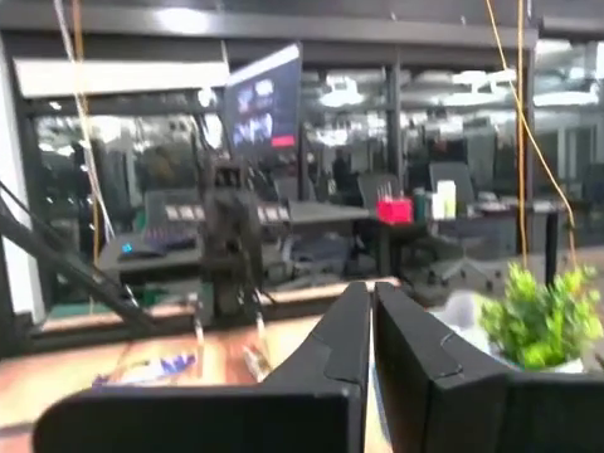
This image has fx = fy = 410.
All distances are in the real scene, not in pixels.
Report the point-to-point distance between the spot at (423, 68) and the spot at (340, 227). Use a full sentence.
As the crow flies, the spot at (423, 68) to the spot at (340, 227) is 10.5 ft.
Depth of the spot at (78, 199) minus depth of the spot at (0, 126)? Use a full sentence.
How much farther the spot at (78, 199) is than the spot at (0, 126) from the camera: 2.0 ft.
What's the distance from my viewpoint to the spot at (53, 111)? Use a full sentence.
The spot at (53, 111) lies at roughly 11.6 ft from the camera.
